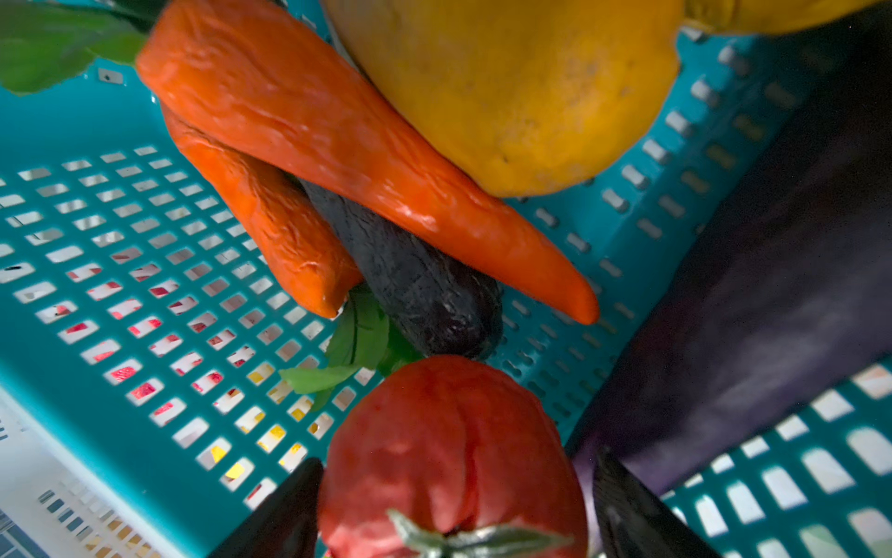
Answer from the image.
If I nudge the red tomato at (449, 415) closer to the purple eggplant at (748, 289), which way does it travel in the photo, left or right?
right
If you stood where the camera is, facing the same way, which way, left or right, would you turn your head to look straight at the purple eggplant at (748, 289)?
right
